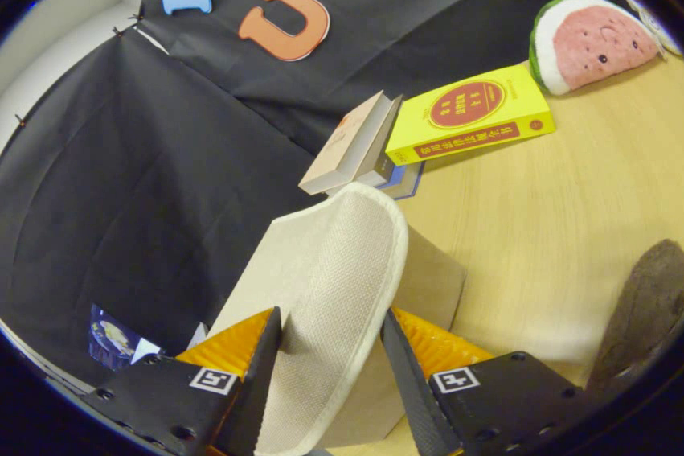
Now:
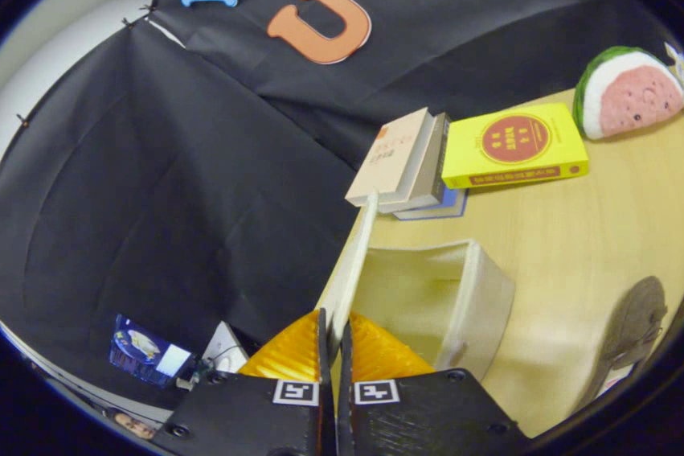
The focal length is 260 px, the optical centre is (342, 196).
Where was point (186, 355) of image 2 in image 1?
[156, 349]
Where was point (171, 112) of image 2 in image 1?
[153, 115]
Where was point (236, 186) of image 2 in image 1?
[212, 186]
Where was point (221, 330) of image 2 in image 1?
[199, 331]
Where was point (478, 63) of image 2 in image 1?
[438, 43]
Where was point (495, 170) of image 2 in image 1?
[441, 136]
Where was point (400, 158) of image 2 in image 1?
[348, 139]
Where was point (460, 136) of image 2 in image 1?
[410, 110]
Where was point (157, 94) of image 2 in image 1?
[142, 98]
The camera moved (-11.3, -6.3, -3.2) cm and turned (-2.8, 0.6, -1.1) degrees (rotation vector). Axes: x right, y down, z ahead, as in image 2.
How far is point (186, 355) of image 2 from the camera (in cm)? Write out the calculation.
In image 1: (156, 349)
Lens distortion: too large to triangulate
Estimated depth ≈ 58.7 cm
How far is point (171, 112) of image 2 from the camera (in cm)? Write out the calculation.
In image 1: (153, 115)
Lens distortion: too large to triangulate
Estimated depth ≈ 88.9 cm
